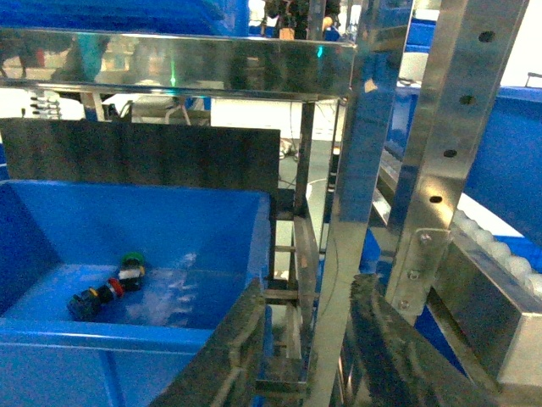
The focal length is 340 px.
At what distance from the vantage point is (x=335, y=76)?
26.4 centimetres

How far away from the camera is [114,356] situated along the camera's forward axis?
0.970 feet

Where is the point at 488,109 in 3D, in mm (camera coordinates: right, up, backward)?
(177, 84, -286)

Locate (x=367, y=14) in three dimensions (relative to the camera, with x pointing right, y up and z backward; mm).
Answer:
(65, 141, -245)

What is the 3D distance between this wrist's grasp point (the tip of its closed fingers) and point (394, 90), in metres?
0.224

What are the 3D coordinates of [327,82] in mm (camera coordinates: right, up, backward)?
(40, 100, -266)

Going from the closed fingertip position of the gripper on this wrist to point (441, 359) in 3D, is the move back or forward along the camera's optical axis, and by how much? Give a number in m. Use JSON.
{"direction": "back", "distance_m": 0.032}

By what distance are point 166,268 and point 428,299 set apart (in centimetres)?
46.3

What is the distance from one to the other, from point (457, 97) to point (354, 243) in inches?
6.32

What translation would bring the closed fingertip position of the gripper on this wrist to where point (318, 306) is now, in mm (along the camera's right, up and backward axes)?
(38, -85, -284)

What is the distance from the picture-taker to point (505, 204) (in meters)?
0.474

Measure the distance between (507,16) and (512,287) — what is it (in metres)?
0.204

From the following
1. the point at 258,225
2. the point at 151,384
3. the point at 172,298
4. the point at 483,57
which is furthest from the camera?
the point at 172,298

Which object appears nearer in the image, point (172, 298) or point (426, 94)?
point (426, 94)

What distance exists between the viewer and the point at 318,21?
0.884 metres

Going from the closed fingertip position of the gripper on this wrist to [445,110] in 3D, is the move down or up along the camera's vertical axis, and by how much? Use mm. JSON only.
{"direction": "up", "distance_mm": 107}

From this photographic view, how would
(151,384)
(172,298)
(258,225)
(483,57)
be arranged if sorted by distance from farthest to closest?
(172,298)
(258,225)
(151,384)
(483,57)

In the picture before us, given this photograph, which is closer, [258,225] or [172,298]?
[258,225]

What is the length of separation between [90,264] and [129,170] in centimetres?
20.8

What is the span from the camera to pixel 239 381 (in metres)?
0.071

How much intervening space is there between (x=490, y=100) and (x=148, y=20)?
0.290m

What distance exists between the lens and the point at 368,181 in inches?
12.21

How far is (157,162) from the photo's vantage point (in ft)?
1.933

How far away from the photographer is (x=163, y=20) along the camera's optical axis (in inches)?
10.98

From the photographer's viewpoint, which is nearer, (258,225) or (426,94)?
(426,94)

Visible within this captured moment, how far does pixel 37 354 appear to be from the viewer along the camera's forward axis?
0.292m

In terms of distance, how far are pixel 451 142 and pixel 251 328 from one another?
28.6 cm
